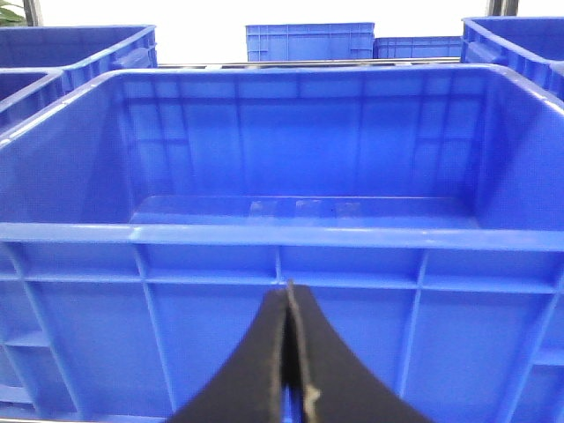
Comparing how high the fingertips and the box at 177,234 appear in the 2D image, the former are lower.
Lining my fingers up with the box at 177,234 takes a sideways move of 4.9 cm left.
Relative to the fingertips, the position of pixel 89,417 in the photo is lower.
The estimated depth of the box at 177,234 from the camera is 20.0 cm.
